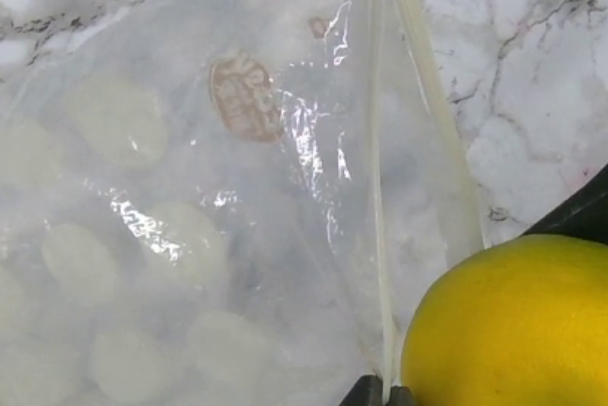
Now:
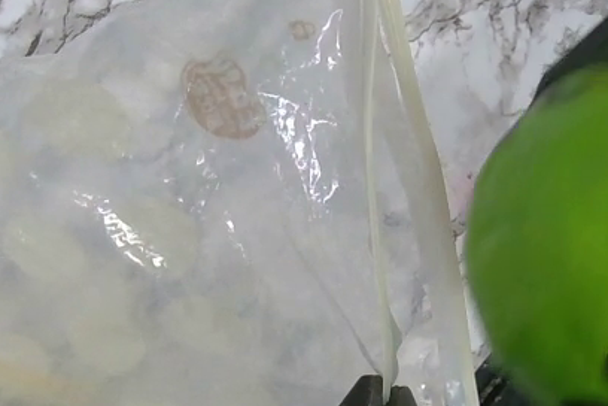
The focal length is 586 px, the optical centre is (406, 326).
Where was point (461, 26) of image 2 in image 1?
[595, 7]
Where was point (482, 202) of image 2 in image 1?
moved
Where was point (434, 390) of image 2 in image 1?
hidden
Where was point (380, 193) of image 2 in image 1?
[488, 186]
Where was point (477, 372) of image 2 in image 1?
hidden
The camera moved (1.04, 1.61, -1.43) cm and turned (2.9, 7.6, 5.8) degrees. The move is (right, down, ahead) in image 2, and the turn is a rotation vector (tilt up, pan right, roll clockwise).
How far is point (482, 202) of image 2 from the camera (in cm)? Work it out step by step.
In image 1: it moved, so can't triangulate
Depth by eye ≈ 12.2 cm
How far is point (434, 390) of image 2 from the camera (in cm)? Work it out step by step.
In image 1: hidden, so can't triangulate
Depth by eye ≈ 39.8 cm
